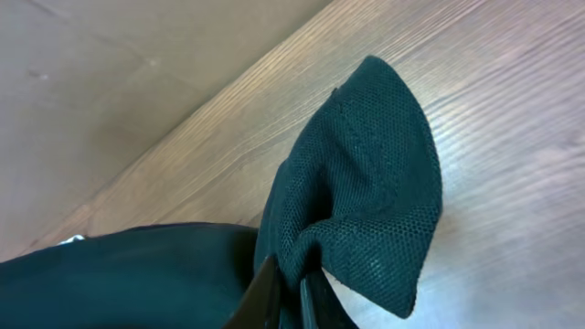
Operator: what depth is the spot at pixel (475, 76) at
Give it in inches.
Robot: Approx. 15.0 in
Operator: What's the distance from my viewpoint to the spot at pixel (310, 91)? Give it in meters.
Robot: Approx. 0.495 m
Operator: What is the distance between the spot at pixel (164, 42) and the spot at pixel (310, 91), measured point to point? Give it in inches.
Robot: Approx. 9.6 in
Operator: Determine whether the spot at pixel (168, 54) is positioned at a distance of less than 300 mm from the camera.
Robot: No
